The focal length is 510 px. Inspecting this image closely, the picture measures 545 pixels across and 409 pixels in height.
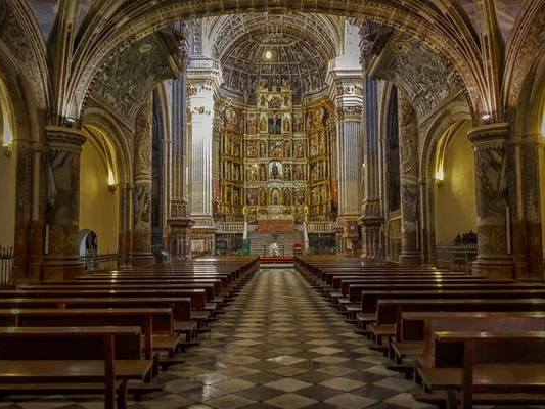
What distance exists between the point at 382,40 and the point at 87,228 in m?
11.1

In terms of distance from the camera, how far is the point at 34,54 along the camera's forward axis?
10.4 metres

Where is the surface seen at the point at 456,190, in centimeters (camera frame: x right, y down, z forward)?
(600, -45, 1643)

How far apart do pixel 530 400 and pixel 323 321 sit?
5009 mm

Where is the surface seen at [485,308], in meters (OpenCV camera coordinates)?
(2.05, 1.00, 4.85)

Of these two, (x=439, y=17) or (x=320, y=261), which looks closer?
(x=439, y=17)

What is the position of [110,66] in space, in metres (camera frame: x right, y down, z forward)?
(-4.39, -3.74, 13.84)

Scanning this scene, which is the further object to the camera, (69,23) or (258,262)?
(258,262)

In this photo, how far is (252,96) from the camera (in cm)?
4228

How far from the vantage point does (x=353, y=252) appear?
1040 inches

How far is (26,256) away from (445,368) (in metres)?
9.47

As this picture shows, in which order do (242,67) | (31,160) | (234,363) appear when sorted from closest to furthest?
1. (234,363)
2. (31,160)
3. (242,67)

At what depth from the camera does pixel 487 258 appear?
10.5 m

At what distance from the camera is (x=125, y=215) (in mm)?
16732

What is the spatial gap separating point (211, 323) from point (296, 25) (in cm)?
3118

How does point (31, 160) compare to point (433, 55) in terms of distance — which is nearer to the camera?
point (31, 160)

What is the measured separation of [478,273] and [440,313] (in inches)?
291

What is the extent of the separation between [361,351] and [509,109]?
23.7ft

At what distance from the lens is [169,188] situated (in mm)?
20973

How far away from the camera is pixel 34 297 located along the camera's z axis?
5.68 metres

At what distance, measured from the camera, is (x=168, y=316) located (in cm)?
494

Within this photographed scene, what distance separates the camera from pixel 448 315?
3630mm

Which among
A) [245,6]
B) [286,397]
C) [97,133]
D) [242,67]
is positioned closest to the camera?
[286,397]
